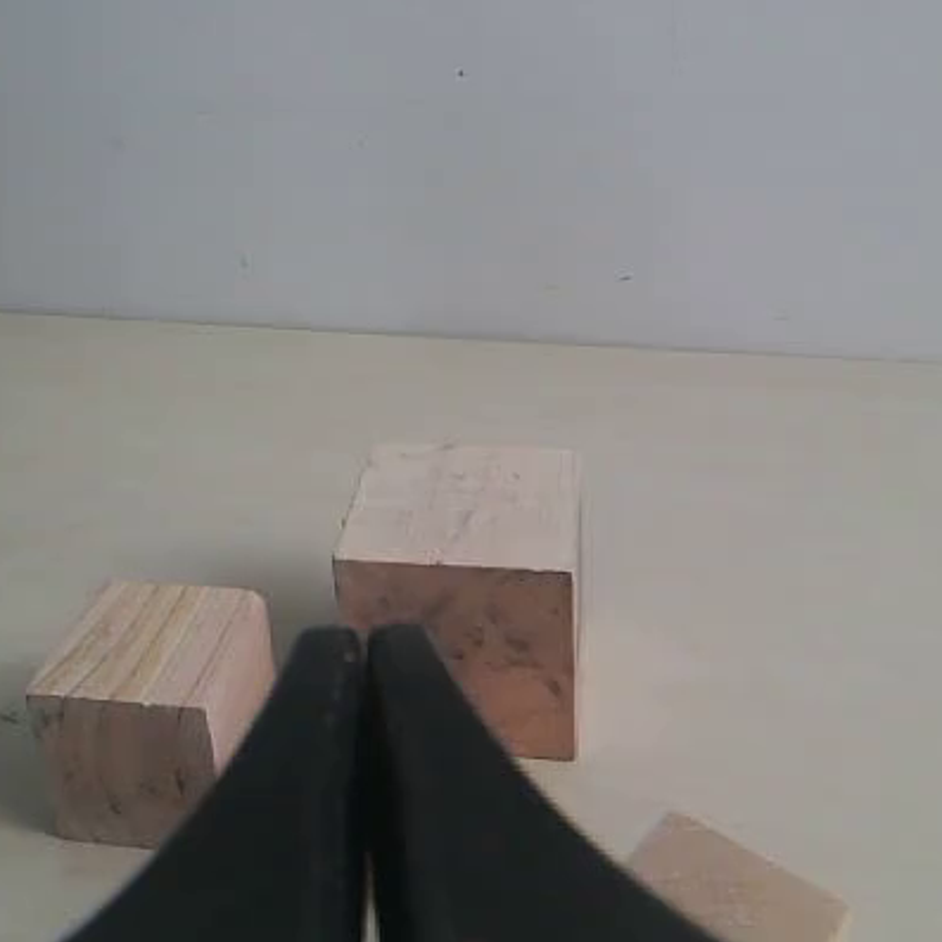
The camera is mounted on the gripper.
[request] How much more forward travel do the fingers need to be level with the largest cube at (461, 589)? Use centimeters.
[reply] I'd say 22.9 centimeters.
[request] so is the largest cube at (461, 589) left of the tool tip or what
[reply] no
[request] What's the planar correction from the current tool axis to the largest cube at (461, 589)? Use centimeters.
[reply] Shift 3.9 centimeters to the right and 11.9 centimeters down.
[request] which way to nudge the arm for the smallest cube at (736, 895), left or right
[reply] It's right for the smallest cube at (736, 895).
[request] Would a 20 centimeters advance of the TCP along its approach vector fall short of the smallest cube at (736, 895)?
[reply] no
